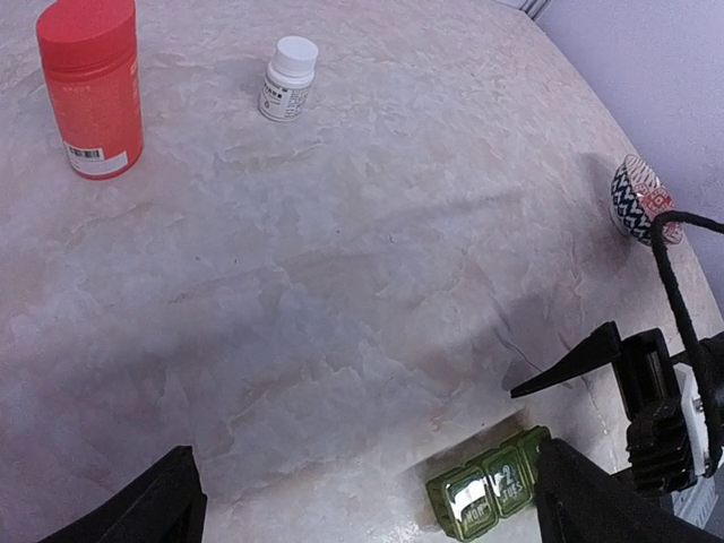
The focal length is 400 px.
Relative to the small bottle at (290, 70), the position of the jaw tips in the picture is lower.
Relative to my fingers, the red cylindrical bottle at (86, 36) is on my left.
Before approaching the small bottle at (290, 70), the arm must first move 48 mm to the left and 102 mm up.
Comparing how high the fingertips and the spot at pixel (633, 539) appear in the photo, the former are higher.
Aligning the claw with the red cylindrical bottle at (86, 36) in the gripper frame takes 120 mm to the left and 125 mm up.
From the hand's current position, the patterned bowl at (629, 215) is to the right.
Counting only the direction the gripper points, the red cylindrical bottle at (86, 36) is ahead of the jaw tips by 93 mm.
